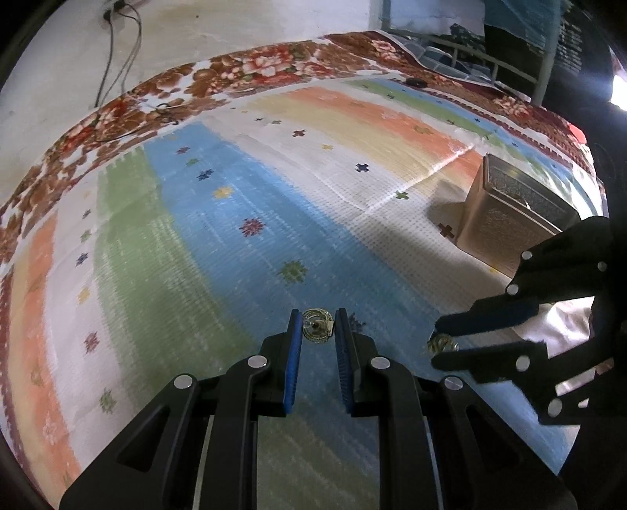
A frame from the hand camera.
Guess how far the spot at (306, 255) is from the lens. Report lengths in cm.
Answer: 18.9
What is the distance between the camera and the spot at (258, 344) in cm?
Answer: 14.8
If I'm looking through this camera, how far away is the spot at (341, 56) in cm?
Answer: 66.7
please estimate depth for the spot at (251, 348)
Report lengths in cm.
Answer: 14.6
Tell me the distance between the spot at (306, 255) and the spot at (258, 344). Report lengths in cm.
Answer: 7.8
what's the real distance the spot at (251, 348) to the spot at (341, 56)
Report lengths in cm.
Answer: 98.5
